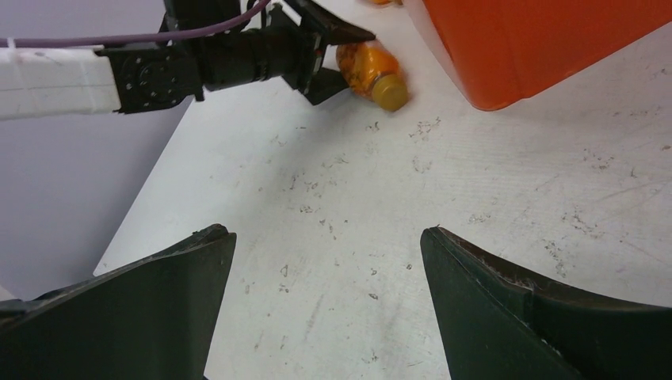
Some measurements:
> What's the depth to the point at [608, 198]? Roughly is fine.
The estimated depth of the point at [608, 198] from the camera is 0.26 m.
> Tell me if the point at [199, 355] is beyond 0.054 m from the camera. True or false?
True
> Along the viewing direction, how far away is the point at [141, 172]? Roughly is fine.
Along the camera's viewing axis, the point at [141, 172] is 0.75 m out.
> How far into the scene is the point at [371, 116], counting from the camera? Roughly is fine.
The camera's distance to the point at [371, 116] comes out to 0.44 m.
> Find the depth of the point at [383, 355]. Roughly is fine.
Measured from the camera, the point at [383, 355] is 0.30 m away.
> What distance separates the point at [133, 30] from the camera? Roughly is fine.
The depth of the point at [133, 30] is 0.71 m.
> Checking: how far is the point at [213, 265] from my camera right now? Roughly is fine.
The point at [213, 265] has a depth from the camera of 0.13 m.
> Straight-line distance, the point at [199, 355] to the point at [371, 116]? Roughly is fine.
The estimated distance from the point at [371, 116] to the point at [199, 355] is 0.37 m.
